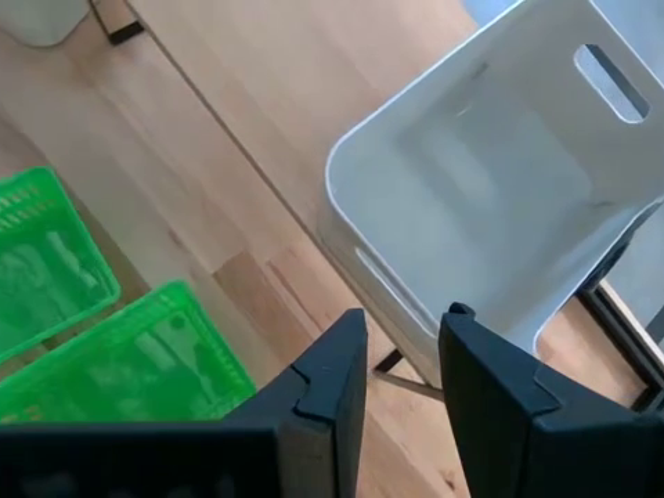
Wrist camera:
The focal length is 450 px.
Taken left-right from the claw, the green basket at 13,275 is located 28.8 centimetres to the left.
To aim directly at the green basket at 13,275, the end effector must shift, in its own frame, down.
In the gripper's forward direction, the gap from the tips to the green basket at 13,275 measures 22.6 centimetres.
